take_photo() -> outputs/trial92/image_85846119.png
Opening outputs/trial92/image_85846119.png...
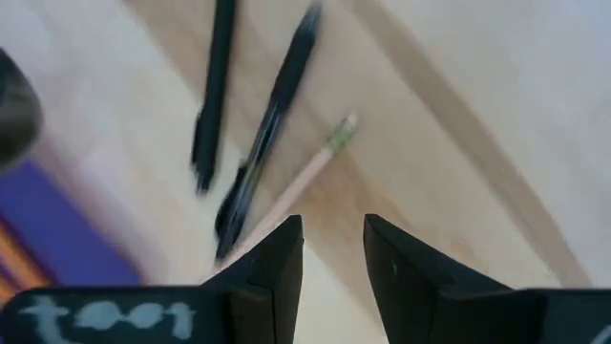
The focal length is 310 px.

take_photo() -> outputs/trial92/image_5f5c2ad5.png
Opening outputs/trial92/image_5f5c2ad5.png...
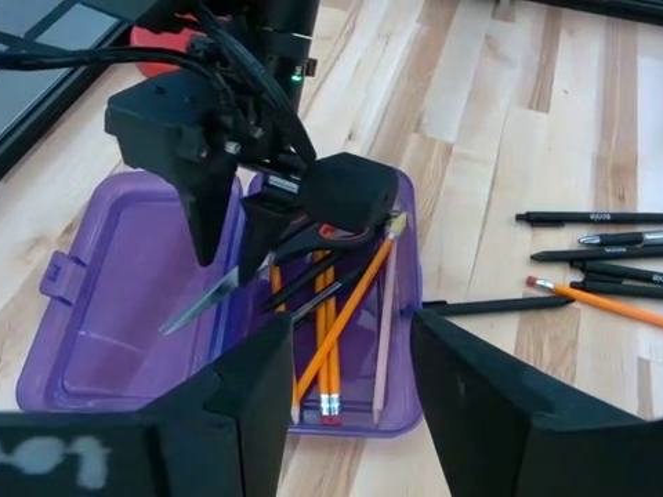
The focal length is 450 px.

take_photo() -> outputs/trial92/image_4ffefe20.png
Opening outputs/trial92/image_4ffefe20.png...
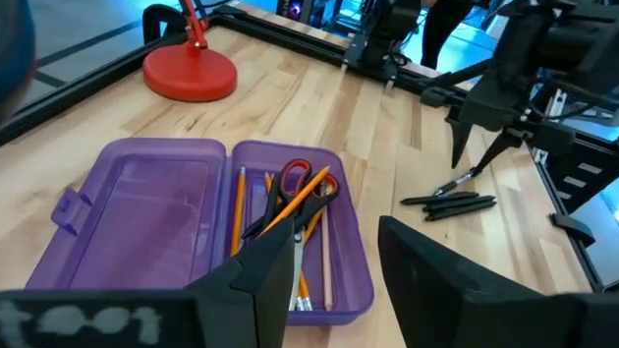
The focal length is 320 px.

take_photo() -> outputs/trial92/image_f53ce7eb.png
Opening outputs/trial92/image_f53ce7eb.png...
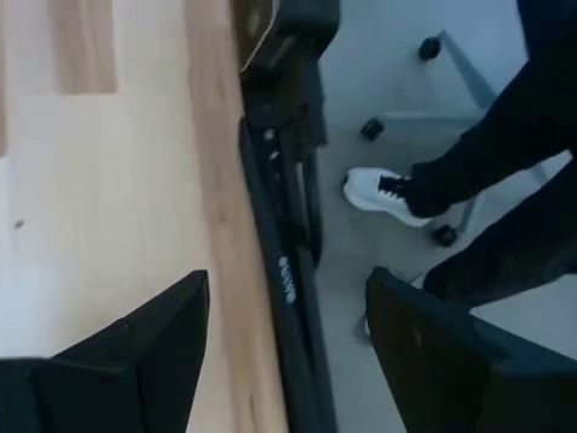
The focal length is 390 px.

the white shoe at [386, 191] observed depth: 95.2 cm
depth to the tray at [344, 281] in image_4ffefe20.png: 32.2 cm
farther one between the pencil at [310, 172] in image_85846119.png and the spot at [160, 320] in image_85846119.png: the pencil at [310, 172] in image_85846119.png
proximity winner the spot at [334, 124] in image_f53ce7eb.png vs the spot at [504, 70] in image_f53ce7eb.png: the spot at [334, 124] in image_f53ce7eb.png
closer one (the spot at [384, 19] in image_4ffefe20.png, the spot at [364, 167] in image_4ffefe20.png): the spot at [364, 167] in image_4ffefe20.png
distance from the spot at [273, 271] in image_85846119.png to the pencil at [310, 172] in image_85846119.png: 9.9 cm
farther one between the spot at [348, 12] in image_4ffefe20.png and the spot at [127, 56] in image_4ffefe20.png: the spot at [348, 12] in image_4ffefe20.png
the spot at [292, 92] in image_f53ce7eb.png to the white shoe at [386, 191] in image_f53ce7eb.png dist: 82.9 cm
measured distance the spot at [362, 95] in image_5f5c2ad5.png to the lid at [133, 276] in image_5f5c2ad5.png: 30.6 cm
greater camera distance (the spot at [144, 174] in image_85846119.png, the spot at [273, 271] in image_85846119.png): the spot at [144, 174] in image_85846119.png
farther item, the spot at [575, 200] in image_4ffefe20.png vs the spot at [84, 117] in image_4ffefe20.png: the spot at [575, 200] in image_4ffefe20.png
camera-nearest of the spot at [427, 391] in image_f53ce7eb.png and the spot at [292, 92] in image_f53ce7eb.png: the spot at [427, 391] in image_f53ce7eb.png
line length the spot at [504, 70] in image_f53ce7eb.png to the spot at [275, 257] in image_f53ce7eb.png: 134.4 cm
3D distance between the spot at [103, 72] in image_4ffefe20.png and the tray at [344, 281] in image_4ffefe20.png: 45.1 cm
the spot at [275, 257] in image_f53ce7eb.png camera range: 16.4 cm
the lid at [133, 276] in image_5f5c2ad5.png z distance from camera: 36.8 cm
